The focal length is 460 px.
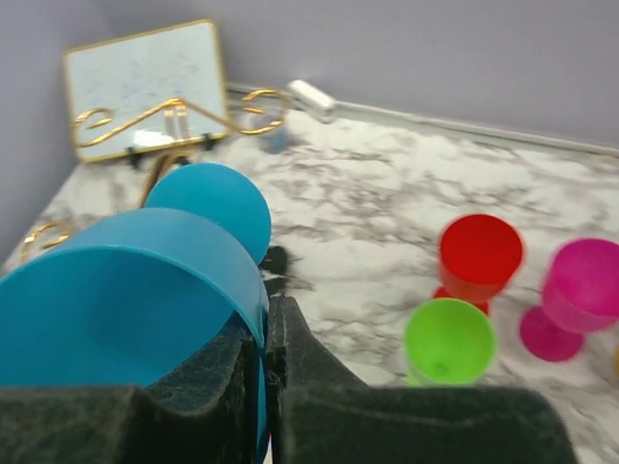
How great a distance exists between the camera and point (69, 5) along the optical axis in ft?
2.75

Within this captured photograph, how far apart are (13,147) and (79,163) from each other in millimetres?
146

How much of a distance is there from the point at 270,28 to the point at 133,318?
2.358 ft

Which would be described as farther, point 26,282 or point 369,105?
point 369,105

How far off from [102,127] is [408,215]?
572 mm

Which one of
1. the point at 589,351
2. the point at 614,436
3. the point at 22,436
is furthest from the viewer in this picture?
the point at 589,351

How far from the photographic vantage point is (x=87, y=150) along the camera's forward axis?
844 mm

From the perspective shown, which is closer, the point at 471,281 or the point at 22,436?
the point at 22,436

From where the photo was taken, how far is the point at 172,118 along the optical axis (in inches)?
32.56

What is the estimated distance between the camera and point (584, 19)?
1.902ft

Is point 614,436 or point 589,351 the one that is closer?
point 614,436

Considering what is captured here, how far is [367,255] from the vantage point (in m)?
0.68

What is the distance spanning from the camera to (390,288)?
646 millimetres

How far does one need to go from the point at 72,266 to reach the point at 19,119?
81.6 cm

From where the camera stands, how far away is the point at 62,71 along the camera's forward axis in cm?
85.6

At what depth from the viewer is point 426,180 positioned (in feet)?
2.40

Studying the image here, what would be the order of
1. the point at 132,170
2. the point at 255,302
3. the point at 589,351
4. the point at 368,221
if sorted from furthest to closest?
the point at 132,170, the point at 368,221, the point at 589,351, the point at 255,302

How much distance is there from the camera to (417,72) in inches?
29.17

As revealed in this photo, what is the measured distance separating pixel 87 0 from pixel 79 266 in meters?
0.92

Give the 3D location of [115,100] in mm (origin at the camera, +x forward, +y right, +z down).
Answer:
(837, -356, -241)

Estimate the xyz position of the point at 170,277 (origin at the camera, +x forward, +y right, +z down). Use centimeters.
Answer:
(17.0, -5.2, 1.7)

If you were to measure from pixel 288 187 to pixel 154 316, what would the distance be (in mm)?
609

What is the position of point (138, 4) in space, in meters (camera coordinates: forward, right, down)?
(0.849, -0.318, -0.422)
